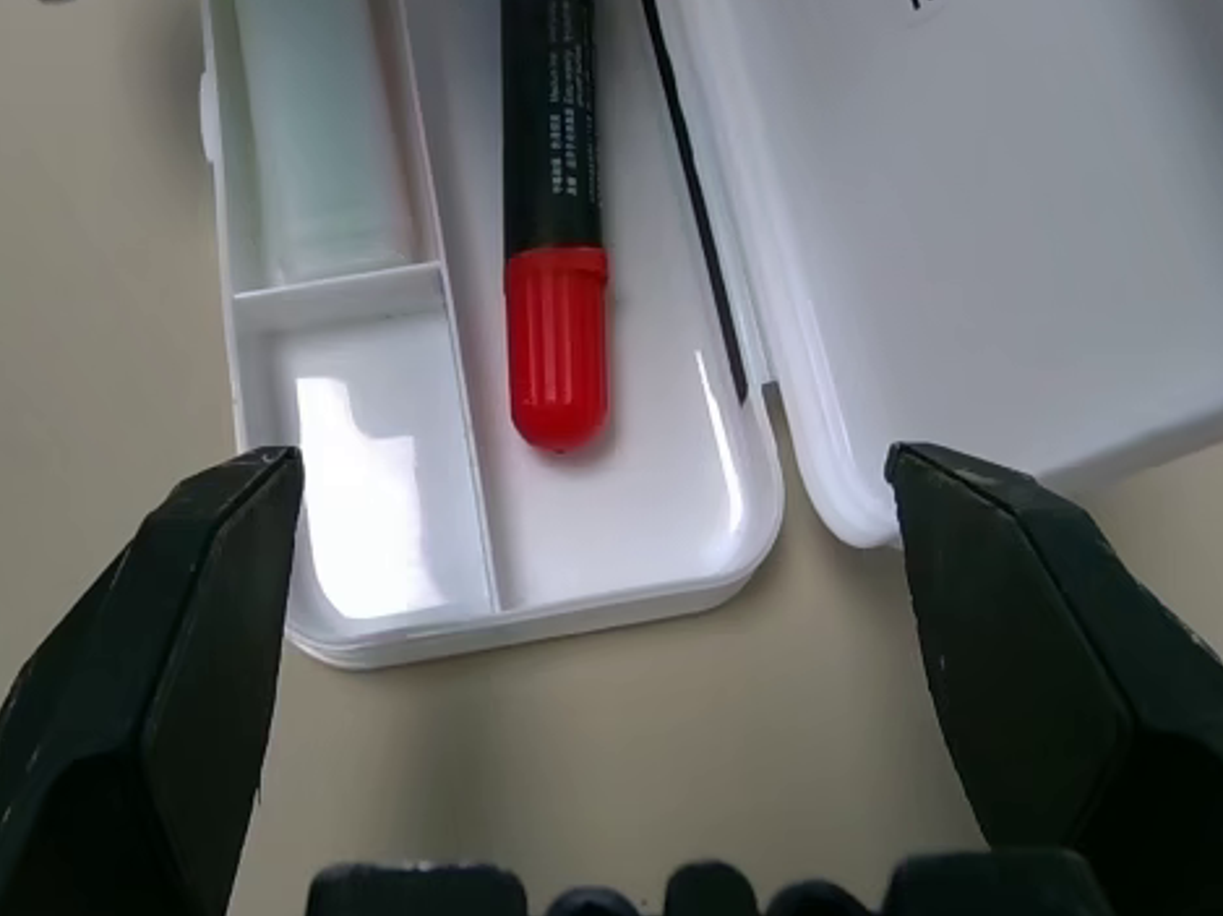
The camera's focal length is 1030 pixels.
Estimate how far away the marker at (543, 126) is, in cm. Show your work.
Physical size: about 1.6 cm
Edges: (504, 127), (596, 125)
Size in the image = sqrt((596 - 504)^2 + (127 - 125)^2) = 92 px
Distance = focal length * physical size / size in the image = 1030 * 1.6 / 92 = 17.9 cm
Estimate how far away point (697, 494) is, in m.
0.168
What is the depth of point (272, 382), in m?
0.179
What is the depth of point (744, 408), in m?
0.170
